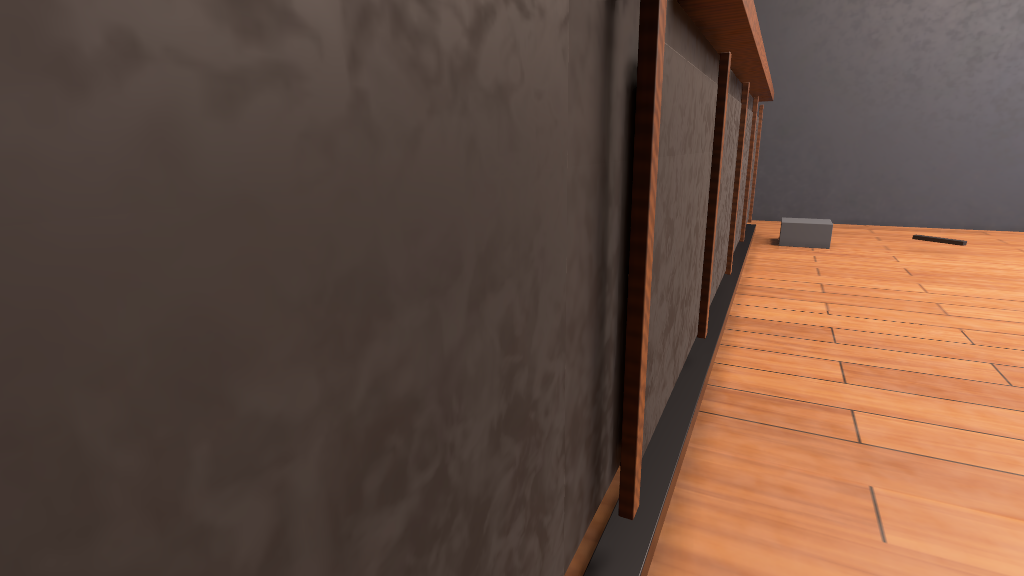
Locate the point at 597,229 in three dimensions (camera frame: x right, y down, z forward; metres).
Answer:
(0.084, -0.058, 0.510)

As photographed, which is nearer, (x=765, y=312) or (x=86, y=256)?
(x=86, y=256)

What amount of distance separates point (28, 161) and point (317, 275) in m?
0.072

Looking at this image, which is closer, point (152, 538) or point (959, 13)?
point (152, 538)

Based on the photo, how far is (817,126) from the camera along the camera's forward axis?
3.140 m

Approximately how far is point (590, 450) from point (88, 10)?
1.813ft

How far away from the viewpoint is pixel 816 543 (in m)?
0.689

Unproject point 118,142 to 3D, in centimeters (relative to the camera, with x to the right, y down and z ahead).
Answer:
(-8.1, -3.0, 10.6)

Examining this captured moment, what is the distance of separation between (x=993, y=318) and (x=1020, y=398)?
1.997 ft

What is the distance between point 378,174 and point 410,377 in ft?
0.261

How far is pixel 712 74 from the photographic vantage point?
1130 millimetres

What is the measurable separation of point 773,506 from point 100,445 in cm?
85.3

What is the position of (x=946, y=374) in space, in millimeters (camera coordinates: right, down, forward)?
(980, 195, 1168)

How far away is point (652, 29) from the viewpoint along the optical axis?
459 mm

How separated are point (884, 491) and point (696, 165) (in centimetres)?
57.6

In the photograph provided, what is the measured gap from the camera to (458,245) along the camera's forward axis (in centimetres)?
22.6

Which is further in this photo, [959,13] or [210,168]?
[959,13]

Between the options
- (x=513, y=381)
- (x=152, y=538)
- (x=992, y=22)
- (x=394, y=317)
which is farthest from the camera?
(x=992, y=22)

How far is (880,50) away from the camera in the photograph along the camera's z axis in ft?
9.575

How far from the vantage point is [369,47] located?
166 millimetres

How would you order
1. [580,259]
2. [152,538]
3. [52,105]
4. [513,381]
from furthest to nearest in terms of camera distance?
[580,259] → [513,381] → [152,538] → [52,105]

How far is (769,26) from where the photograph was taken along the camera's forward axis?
3125 mm

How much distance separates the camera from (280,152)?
0.463ft
